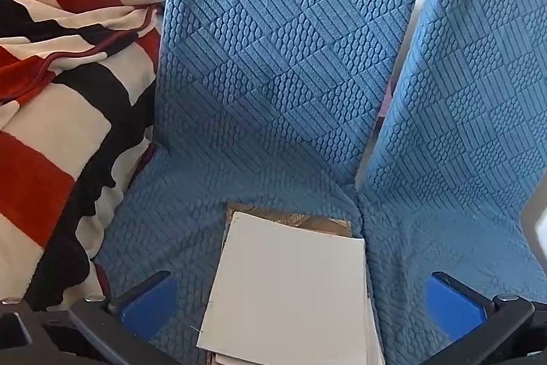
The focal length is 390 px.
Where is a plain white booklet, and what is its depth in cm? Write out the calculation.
Position in the image: (286, 299)
Edge pixels: (214, 280), (364, 314)
Size in pixels = sqrt((364 - 214)^2 + (314 - 280)^2) = 154 px
Physical size: about 17.5 cm
Depth = focal length * physical size / size in pixels = 390 * 17.5 / 154 = 44.3 cm
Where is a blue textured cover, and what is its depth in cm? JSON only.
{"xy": [515, 15], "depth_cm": 48.5}
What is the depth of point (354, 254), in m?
0.488
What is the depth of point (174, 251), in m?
0.475
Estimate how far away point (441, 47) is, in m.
0.510
